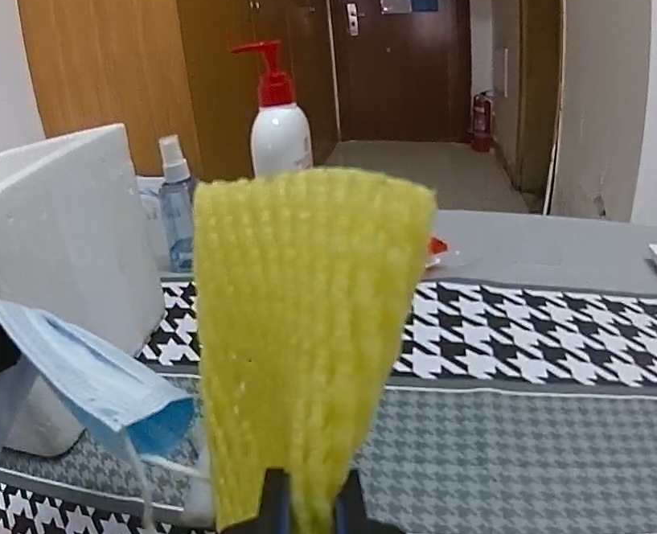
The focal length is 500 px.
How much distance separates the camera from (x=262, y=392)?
0.11 m

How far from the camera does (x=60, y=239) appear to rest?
25.9cm

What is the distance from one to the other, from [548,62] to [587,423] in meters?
2.65

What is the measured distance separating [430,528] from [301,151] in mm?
284

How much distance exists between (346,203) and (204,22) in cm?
160.9

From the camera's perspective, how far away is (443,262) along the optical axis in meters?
0.43

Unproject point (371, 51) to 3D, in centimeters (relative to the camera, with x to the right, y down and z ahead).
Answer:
(33.2, -167.7, 355.3)

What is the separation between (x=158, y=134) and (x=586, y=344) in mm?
1433

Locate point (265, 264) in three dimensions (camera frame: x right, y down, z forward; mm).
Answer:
(-14, -1, 113)

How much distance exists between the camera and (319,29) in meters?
3.23

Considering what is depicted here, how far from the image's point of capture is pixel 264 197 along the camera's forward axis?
11.9cm

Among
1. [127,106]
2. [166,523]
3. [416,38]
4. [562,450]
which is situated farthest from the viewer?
[416,38]

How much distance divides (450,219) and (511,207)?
2.22 metres

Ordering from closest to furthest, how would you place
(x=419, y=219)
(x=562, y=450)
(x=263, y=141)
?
(x=419, y=219), (x=562, y=450), (x=263, y=141)

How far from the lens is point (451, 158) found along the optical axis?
3.37 metres

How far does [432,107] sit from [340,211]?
12.687ft

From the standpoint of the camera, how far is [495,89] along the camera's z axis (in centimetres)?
330.7

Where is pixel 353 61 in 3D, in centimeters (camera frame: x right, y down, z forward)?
(20.0, -161.1, 360.7)

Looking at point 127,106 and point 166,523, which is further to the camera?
point 127,106

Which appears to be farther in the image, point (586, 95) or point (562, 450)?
point (586, 95)

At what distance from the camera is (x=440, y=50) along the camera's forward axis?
3451 millimetres

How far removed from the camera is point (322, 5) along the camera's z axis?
3.28 meters

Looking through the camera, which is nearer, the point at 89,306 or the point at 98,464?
the point at 98,464
